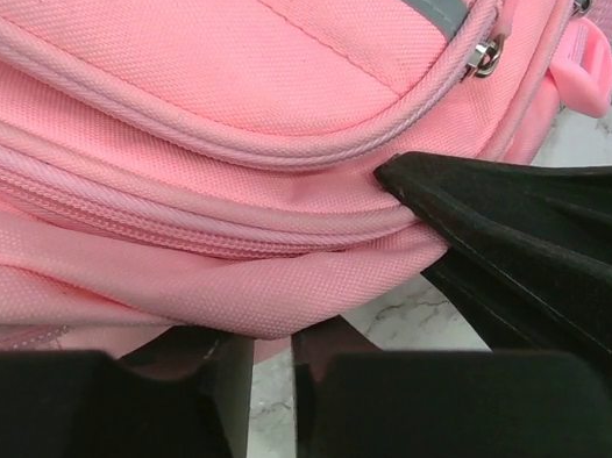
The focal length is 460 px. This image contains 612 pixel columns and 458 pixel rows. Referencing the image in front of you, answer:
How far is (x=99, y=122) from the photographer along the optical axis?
0.296ft

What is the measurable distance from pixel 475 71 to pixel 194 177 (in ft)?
0.24

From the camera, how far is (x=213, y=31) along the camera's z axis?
8.9 cm

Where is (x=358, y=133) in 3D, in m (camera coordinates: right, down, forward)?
(0.012, -0.021, 0.100)

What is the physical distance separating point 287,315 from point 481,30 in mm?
78

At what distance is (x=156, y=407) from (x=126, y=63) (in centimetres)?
6.5

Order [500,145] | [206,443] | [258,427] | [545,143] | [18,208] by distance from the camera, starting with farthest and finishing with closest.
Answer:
[545,143] > [258,427] > [500,145] > [18,208] > [206,443]

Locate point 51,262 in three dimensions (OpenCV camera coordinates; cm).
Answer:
(-5.1, 0.7, 9.0)

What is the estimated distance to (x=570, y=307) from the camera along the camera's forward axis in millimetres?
94

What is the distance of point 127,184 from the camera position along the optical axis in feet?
0.30

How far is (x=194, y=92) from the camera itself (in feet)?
0.29

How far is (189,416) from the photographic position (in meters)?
0.06

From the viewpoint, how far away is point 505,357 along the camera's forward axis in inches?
1.37

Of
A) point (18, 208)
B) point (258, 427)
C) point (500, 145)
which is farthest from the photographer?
point (258, 427)

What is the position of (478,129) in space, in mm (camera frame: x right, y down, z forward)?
(46, -27, 122)

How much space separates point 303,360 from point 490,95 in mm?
89

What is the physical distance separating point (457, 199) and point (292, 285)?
44 mm

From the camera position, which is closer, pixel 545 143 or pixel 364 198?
pixel 364 198

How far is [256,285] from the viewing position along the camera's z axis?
9.4 cm

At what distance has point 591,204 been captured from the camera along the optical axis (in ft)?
0.37

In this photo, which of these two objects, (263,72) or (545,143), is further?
(545,143)

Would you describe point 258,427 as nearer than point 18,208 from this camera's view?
No

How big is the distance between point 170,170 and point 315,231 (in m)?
0.03
